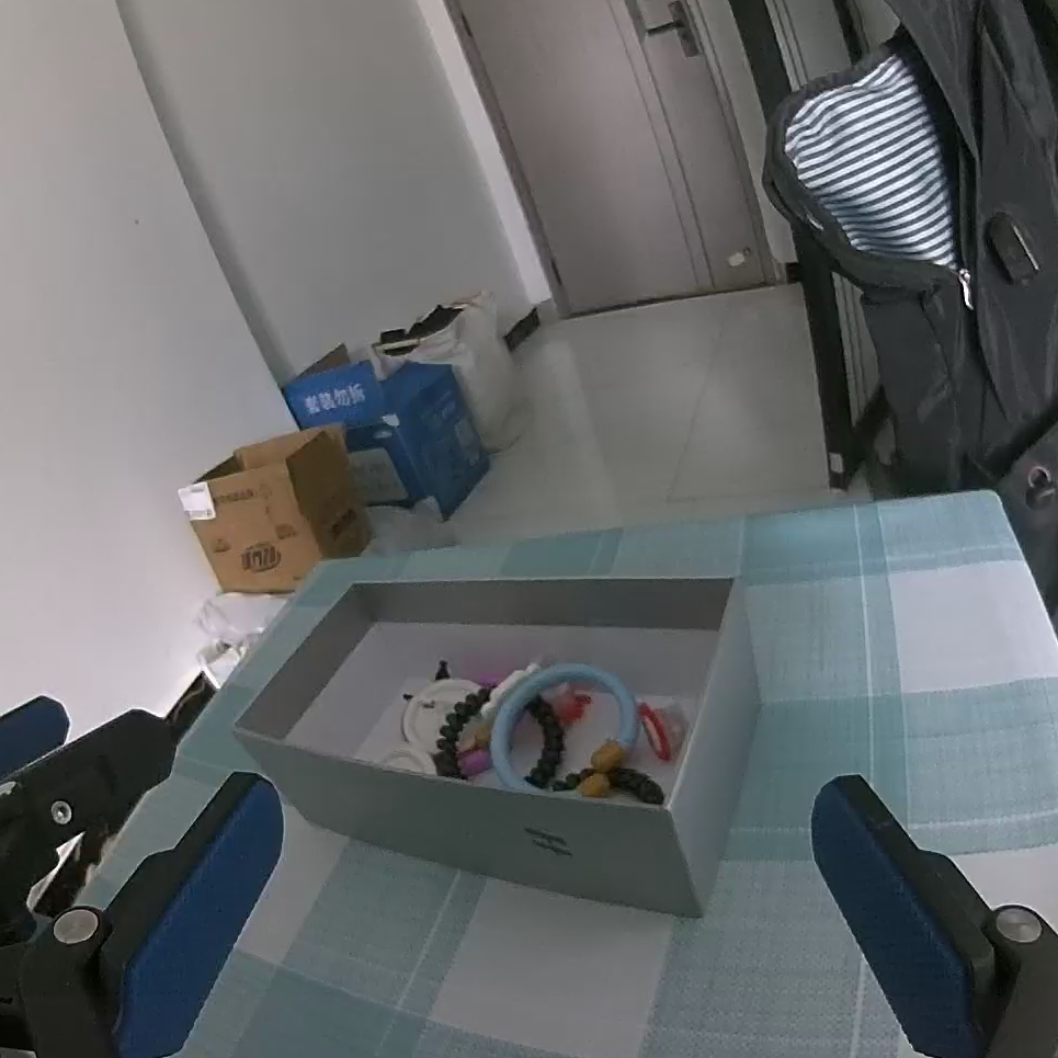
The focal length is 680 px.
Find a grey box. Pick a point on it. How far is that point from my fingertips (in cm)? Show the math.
Where the fingertips would meet: pixel (556, 774), depth ≈ 12.9 cm
Grey box: pixel (674, 638), depth ≈ 24.0 cm
Ahead = object depth - fingertip depth = 24.0 - 12.9 = 11.1 cm
Right of the fingertips ≈ 4.3 cm
Down from the fingertips ≈ -1.8 cm
Total distance = √(ahead² + right² + down²) = √(11.1² + 4.3² + (-1.8)²) = 12.0 cm
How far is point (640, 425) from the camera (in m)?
1.490
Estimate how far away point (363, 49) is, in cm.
146.8
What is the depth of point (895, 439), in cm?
40.9
